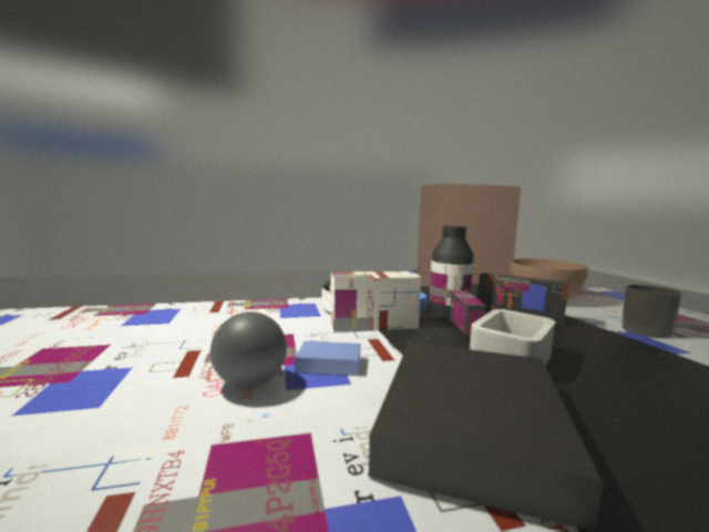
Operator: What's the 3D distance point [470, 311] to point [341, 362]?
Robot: 17 centimeters
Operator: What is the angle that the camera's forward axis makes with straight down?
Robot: 80 deg
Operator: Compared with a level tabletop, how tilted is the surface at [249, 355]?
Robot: 77 deg
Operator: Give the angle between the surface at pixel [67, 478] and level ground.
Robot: 0 deg
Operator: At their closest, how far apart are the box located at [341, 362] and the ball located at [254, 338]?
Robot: 1 centimeter
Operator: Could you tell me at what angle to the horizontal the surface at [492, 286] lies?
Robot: 90 deg
